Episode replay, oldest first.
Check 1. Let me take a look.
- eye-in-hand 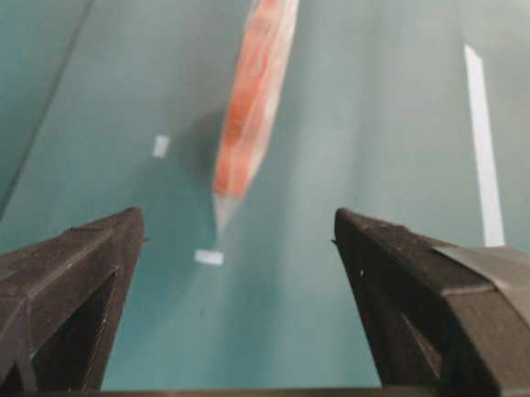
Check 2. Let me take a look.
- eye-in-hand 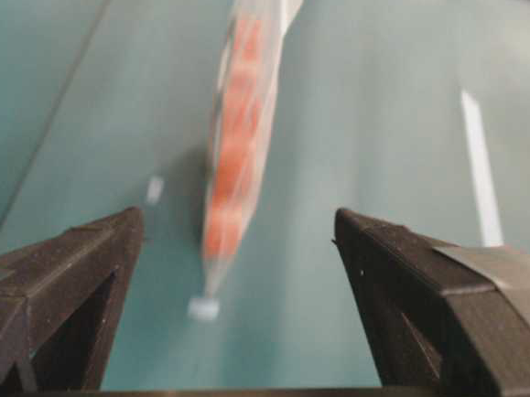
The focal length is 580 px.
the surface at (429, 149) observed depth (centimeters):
48.4
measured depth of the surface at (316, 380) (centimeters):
33.9
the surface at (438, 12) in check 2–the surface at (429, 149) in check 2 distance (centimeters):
21.2
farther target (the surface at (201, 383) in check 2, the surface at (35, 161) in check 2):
surface at (35, 161) in check 2
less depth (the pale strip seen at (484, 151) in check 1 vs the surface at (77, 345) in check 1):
surface at (77, 345) in check 1
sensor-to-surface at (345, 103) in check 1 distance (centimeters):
47.0
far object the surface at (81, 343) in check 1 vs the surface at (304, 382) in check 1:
surface at (304, 382) in check 1
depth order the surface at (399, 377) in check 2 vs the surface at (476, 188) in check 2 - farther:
surface at (476, 188) in check 2
